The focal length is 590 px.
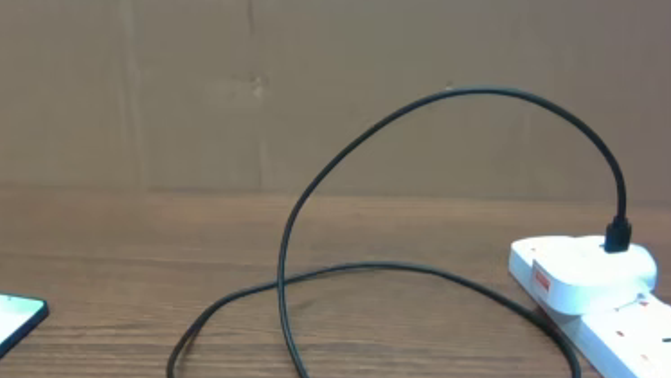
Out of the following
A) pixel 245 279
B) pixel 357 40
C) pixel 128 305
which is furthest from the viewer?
pixel 357 40

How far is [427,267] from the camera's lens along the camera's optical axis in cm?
49.4

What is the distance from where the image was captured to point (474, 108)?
1.974 ft

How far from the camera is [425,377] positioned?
0.37 meters

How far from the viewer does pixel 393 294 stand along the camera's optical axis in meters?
0.46

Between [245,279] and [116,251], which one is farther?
[116,251]

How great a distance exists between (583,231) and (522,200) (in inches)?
3.05

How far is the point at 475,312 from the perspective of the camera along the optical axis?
0.44m

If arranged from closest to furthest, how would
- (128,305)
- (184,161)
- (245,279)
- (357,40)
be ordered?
(128,305) < (245,279) < (357,40) < (184,161)

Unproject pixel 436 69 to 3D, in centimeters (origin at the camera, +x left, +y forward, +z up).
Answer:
(-9.5, 59.3, 11.5)

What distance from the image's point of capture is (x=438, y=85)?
1.961 feet

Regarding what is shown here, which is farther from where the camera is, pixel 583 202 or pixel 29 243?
pixel 583 202

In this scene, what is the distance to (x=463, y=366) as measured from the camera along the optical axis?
0.38m

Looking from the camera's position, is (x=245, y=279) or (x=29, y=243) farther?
(x=29, y=243)

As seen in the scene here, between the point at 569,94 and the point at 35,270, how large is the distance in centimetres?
52.3

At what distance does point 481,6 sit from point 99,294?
16.84 inches

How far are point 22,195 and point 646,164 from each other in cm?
67.5

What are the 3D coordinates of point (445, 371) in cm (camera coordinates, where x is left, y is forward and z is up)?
(-6.8, 37.8, -11.6)

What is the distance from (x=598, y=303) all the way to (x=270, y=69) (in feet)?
1.23

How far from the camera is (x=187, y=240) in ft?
1.80

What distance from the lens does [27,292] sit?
0.46 m

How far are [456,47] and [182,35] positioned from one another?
0.28 meters

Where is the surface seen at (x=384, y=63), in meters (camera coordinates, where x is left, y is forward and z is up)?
(-0.045, 0.595, 0.122)
